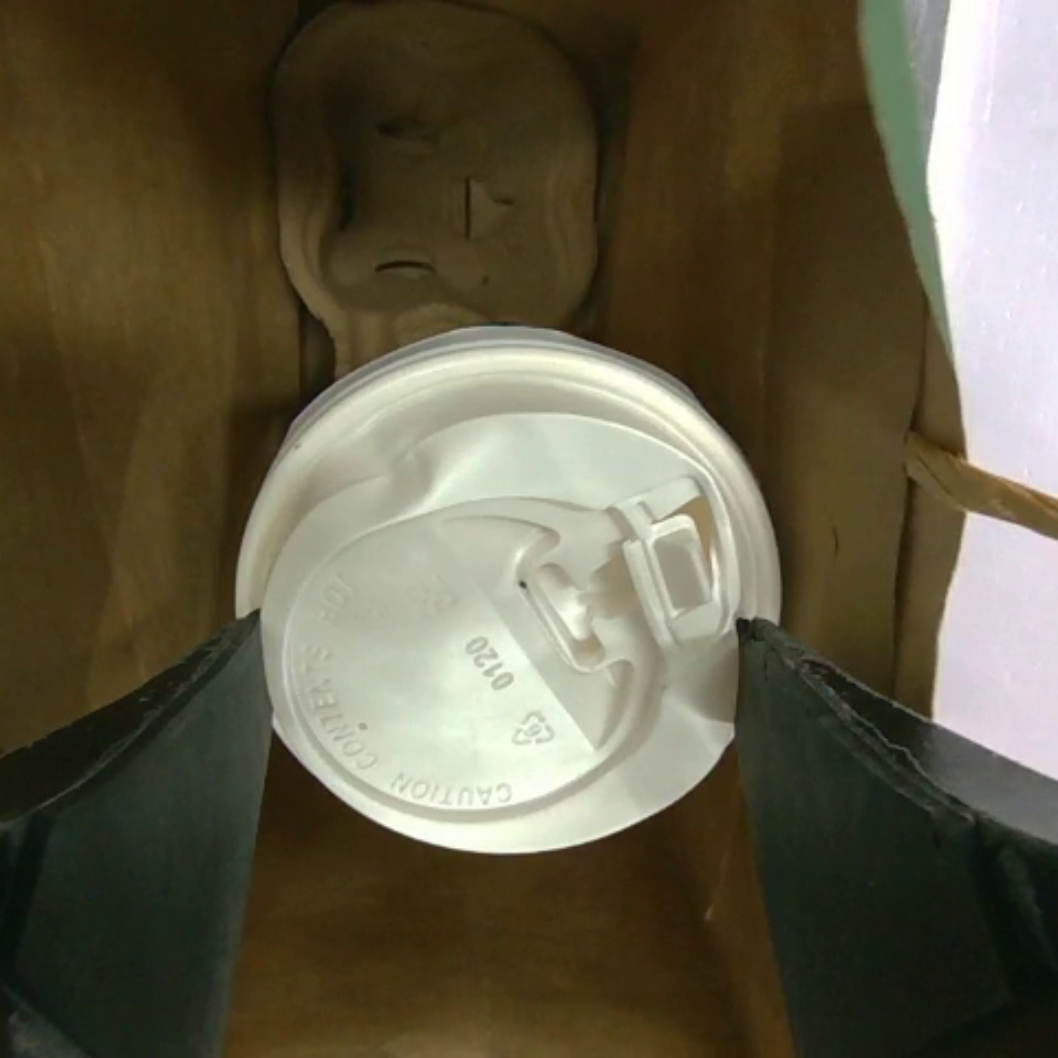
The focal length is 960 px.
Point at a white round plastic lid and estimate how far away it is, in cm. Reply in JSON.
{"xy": [510, 556], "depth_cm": 14.0}
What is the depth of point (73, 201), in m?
0.15
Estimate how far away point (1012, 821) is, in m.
0.07
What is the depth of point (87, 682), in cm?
14.6
